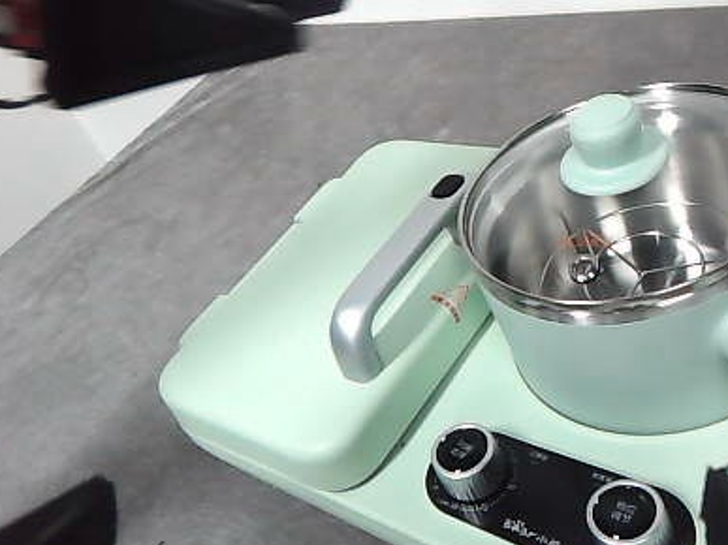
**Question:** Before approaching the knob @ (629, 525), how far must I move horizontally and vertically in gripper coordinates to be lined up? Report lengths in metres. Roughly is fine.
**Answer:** Right 0.09 m; down 0.14 m.

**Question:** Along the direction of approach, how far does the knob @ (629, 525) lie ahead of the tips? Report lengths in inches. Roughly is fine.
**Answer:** 8 in.

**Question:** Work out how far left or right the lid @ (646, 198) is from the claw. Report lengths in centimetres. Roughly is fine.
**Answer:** Right 11 cm.

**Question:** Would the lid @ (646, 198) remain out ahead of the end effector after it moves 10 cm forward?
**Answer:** Yep.

